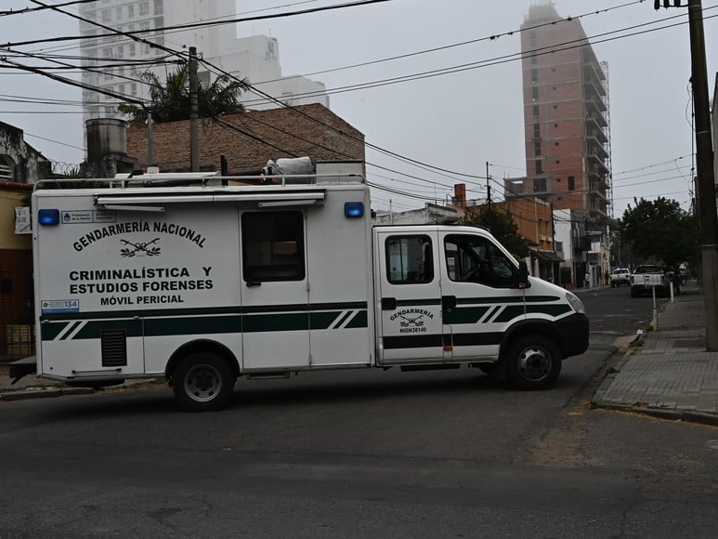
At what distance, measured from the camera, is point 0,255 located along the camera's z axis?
1706 centimetres

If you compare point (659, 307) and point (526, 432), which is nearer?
point (526, 432)

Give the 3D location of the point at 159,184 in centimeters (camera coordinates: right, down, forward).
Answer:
(-269, -114, 1007)

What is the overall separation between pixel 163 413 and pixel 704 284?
9326 mm

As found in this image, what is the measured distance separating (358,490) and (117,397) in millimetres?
7006

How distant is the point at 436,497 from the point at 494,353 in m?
4.76

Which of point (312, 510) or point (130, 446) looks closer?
point (312, 510)

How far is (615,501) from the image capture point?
553cm

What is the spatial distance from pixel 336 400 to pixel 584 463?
4484 mm

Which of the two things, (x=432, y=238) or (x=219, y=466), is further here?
(x=432, y=238)

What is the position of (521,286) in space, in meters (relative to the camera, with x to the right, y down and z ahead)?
(2.27, 0.24, 10.38)

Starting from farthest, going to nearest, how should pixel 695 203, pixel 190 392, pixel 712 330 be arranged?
pixel 695 203 → pixel 712 330 → pixel 190 392

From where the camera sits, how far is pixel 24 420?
10022 millimetres

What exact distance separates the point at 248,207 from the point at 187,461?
372 centimetres

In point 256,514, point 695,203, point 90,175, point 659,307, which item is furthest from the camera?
point 695,203

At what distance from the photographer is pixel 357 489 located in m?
6.10

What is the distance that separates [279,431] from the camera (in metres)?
8.59

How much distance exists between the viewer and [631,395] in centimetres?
948

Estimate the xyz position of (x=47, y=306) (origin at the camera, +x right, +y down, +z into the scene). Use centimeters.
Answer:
(-400, 47, 964)

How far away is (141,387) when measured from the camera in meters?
12.9

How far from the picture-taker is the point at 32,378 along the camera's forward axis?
14302 millimetres

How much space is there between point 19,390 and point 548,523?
33.6ft

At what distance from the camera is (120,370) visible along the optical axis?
381 inches
